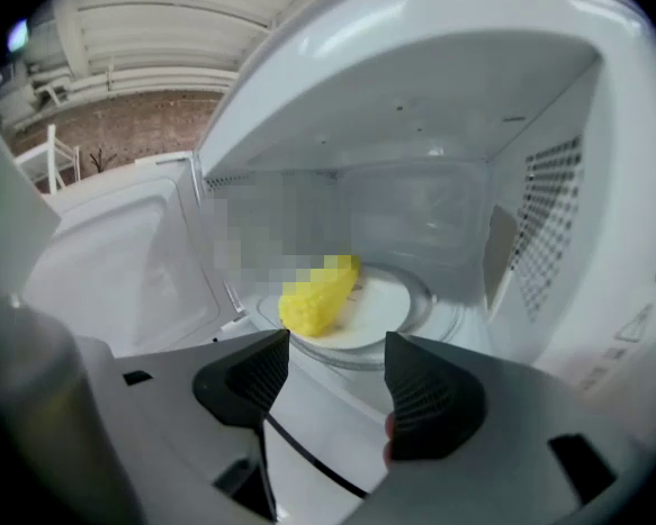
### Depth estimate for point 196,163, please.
The estimated depth of point 196,163 from the camera is 16.6 cm.

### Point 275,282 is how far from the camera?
Along the camera's viewing axis, point 275,282 is 29.2 cm out.

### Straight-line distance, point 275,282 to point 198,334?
The straight-line distance between point 275,282 and point 198,334 is 14.8 cm.

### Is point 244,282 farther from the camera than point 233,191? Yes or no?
yes

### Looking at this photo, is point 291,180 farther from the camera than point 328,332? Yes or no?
yes

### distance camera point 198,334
By my estimate, point 198,334 is 21.7 cm from the camera.

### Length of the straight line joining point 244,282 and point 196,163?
Measured point to point, point 244,282 and point 196,163 are 18.4 cm apart.

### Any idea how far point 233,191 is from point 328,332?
Straight-line distance, point 233,191 to point 328,332: 22.4 cm.

